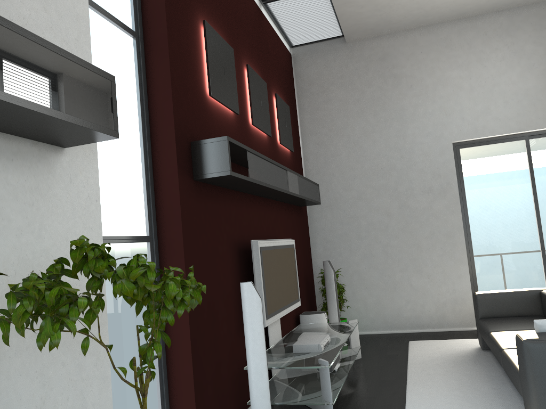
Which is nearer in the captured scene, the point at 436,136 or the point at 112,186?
the point at 112,186

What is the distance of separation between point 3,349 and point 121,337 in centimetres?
110

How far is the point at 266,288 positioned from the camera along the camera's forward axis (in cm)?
441

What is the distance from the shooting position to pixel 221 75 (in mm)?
4325

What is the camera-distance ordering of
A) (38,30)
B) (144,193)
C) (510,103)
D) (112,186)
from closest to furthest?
(38,30) < (112,186) < (144,193) < (510,103)

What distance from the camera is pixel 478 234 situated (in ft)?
22.4

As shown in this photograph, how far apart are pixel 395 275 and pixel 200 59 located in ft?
14.7

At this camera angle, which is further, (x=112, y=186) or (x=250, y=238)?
(x=250, y=238)

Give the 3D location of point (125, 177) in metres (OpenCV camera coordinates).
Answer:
(-0.98, -0.18, 3.14)

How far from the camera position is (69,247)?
2.24m

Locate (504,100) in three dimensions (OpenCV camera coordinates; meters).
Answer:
(3.30, -1.48, 6.73)

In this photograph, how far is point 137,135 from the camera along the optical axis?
3.34m

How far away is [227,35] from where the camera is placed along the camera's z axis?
477 cm

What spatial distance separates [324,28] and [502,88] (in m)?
2.72

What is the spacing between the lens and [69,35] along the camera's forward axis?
2.42 metres

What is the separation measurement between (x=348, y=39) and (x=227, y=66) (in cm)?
345

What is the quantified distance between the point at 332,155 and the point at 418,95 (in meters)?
1.55

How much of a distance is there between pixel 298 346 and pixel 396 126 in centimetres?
408

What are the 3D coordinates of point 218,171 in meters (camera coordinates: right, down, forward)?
(-0.41, -0.25, 3.57)

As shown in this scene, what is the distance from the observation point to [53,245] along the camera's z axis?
7.04 feet

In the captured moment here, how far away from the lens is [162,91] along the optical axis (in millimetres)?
3469

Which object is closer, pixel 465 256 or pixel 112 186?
pixel 112 186

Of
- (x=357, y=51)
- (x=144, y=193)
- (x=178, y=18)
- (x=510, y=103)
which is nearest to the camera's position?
(x=144, y=193)
